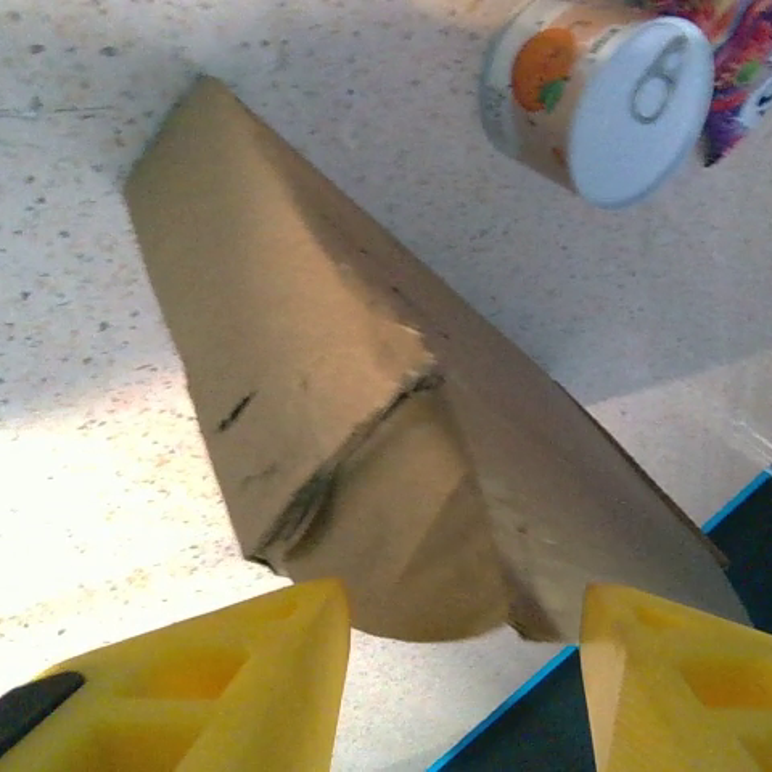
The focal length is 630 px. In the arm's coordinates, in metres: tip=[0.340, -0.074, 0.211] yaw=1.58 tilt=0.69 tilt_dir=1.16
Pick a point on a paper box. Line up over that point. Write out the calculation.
Paper box: pixel (398, 454)
Where the gripper would land: (324, 439)
Error right in the image ≈ 0.008 m
Error up in the image ≈ 0.002 m
Image right, in the arm's axes = (cos(yaw), sin(yaw)) = (cos(1.58), sin(1.58)) = (-0.009, 1.000)
Image up, in the arm's axes = (-sin(yaw), cos(yaw)) = (-1.000, -0.009)
Move = error right · image right + error up · image up = 0.008 · (-0.009, 1.000) + 0.002 · (-1.000, -0.009) = (-0.002, 0.008) m
Goal = tip + move = (0.340, -0.074) + (-0.002, 0.008) = (0.338, -0.066) m
Length of the move = √((-0.002)² + 0.008²) = 0.008 m
Lined up already (within 0.02 m)? 0.008 < 0.02, so yes
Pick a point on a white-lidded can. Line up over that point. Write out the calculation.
White-lidded can: pixel (597, 89)
Where the gripper would land: (324, 439)
Error right in the image ≈ 0.157 m
Error up in the image ≈ 0.015 m
Image right, in the arm's axes = (cos(yaw), sin(yaw)) = (cos(1.58), sin(1.58)) = (-0.009, 1.000)
Image up, in the arm's axes = (-sin(yaw), cos(yaw)) = (-1.000, -0.009)
Move = error right · image right + error up · image up = 0.157 · (-0.009, 1.000) + 0.015 · (-1.000, -0.009) = (-0.016, 0.157) m
Goal = tip + move = (0.340, -0.074) + (-0.016, 0.157) = (0.324, 0.083) m
Length of the move = √((-0.016)² + 0.157²) = 0.158 m
Lined up already (within 0.02 m)? 0.158 ≥ 0.02, so no
